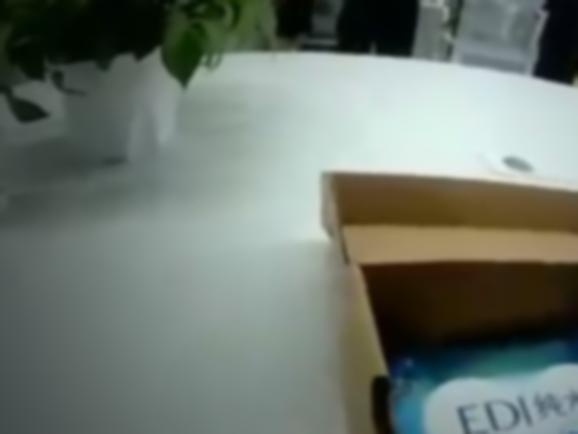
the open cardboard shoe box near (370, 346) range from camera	15.6 cm.
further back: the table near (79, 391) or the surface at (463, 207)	The surface at (463, 207).
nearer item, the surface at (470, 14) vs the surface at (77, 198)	The surface at (77, 198).
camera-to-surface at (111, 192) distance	46.0 cm.
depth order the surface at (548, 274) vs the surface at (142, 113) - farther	The surface at (142, 113).
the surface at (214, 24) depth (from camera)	44.9 cm.
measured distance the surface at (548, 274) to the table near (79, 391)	27.7 cm.
